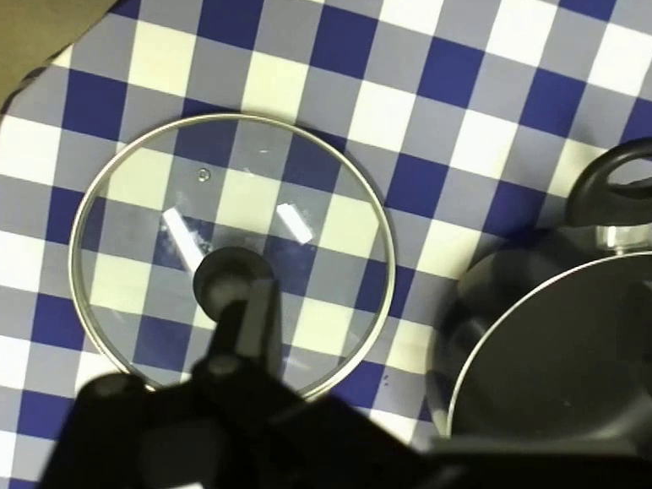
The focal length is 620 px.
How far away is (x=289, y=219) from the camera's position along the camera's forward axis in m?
0.469

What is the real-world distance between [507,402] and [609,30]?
0.960 ft

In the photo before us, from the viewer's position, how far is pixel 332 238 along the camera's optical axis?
0.476m

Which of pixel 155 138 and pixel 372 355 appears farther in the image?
pixel 372 355

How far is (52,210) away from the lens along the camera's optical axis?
462 millimetres

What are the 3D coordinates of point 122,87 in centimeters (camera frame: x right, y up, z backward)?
(-14.3, 11.1, -43.6)

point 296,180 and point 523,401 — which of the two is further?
point 523,401

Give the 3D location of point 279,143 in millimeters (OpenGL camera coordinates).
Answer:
(-33, 74, -450)

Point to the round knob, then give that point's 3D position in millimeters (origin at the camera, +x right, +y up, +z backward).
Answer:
[220,283], at (-72, -27, -425)

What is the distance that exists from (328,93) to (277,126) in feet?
0.144

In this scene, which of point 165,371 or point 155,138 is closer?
point 155,138

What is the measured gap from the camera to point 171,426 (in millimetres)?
109

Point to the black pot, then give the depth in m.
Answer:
[550,334], 0.488 m

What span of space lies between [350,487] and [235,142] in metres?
0.388

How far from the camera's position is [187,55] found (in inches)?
16.95

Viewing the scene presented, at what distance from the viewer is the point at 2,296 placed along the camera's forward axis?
48.1 cm

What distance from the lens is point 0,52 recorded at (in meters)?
1.131

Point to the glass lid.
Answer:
[234, 219]

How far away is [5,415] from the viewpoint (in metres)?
0.512

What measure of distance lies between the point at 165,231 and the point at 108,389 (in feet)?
1.229
